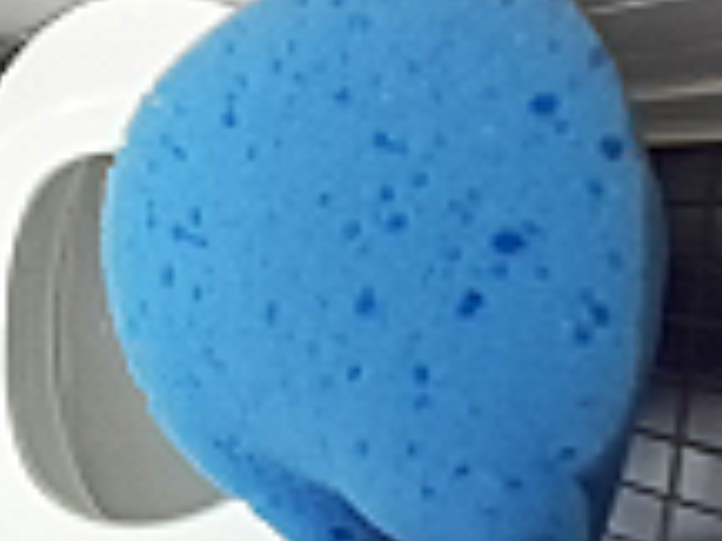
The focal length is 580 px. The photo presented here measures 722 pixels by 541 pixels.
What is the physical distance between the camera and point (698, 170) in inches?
20.10

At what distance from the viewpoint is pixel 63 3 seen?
16.60 inches

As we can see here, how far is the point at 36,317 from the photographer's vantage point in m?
0.444

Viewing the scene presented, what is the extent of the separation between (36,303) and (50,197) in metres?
0.084

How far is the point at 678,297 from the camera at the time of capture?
0.513 meters

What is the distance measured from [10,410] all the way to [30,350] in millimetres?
47

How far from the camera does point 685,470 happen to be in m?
0.506

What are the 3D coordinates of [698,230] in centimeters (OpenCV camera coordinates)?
(29.4, -3.5, 50.8)

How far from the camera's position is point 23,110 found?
390mm

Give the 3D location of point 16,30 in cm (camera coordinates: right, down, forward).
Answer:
(-29.5, -20.7, 49.8)

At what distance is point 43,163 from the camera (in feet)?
1.281

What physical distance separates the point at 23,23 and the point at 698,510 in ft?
2.291

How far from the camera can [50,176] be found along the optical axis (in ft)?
1.317

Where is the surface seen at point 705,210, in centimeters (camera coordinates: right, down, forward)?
(29.9, -5.2, 50.6)

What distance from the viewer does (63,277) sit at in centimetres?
45.3
